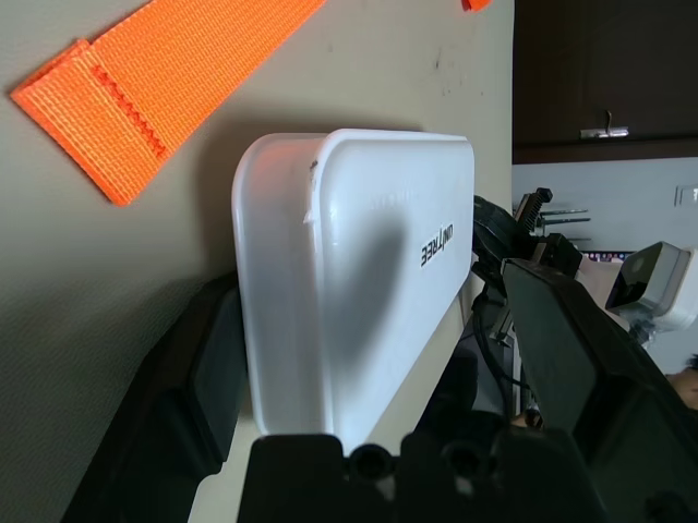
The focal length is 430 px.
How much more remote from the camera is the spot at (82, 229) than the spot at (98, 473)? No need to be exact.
23 millimeters
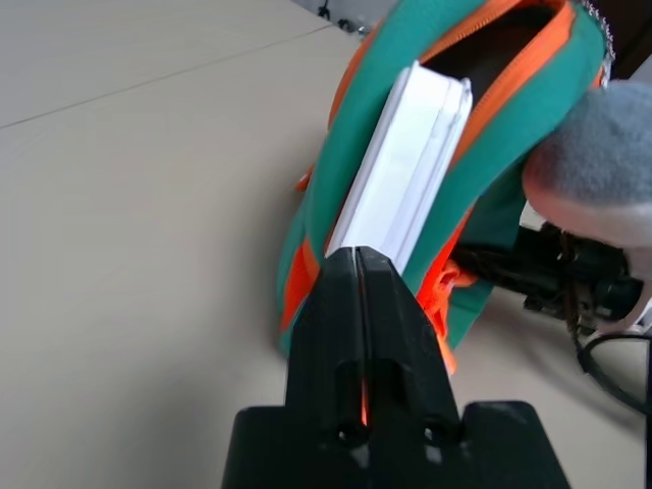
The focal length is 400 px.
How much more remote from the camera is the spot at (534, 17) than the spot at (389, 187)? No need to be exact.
35 millimeters
